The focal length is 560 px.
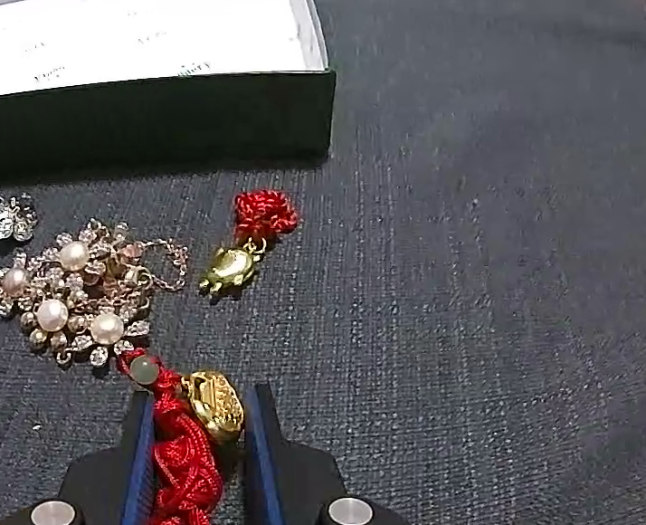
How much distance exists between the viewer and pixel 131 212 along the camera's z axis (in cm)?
18.4

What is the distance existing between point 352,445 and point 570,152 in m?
0.17

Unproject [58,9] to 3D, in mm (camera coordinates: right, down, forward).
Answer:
(-164, -168, 305)

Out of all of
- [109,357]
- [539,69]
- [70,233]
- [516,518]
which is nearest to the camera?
[516,518]

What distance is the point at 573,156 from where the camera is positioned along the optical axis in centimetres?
22.4

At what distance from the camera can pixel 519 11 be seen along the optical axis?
343 mm

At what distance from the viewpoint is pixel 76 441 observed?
127 mm

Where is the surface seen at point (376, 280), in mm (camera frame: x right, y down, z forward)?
(17, 5, 171)

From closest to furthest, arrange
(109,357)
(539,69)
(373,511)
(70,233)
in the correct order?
1. (373,511)
2. (109,357)
3. (70,233)
4. (539,69)

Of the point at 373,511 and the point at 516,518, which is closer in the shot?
the point at 373,511

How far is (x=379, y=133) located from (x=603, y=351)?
0.397 feet

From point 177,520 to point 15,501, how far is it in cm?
4.6

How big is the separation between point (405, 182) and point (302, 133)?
42mm

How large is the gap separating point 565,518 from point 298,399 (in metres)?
0.08

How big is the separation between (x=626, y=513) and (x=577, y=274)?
0.270ft

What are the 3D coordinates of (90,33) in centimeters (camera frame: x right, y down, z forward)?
(-12.7, -13.2, 27.6)

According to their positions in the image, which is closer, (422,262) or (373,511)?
(373,511)

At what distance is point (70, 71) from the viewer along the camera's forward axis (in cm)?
24.7

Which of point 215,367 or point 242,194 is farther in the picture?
point 242,194

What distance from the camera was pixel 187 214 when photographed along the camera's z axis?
0.606ft

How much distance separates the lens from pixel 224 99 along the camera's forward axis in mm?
185

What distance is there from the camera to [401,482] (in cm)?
12.9

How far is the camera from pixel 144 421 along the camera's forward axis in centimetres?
10.3
